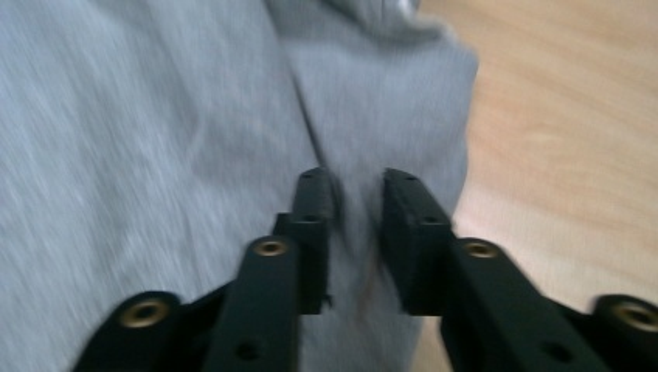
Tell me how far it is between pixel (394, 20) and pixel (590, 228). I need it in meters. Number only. 0.12
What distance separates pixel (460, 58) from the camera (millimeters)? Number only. 157
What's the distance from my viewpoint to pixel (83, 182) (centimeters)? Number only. 12
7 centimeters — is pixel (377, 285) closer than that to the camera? No.
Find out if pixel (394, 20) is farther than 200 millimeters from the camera No.
